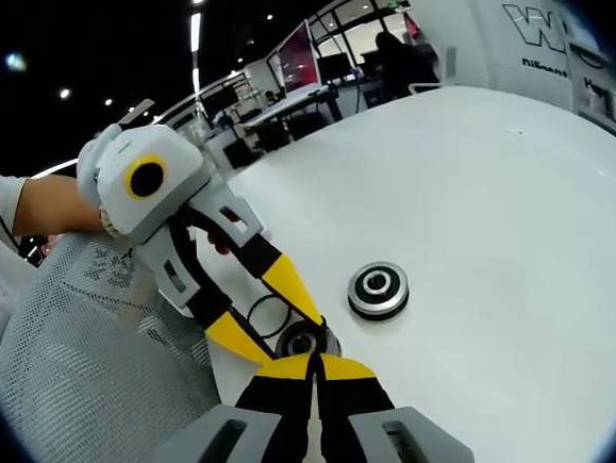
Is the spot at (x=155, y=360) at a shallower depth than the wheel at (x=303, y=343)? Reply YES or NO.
NO.
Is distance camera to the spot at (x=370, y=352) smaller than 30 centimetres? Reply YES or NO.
YES.
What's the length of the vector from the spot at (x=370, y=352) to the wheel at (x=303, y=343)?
Straight line: 4.4 centimetres.
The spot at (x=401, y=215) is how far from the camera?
Roughly 21.1 centimetres.
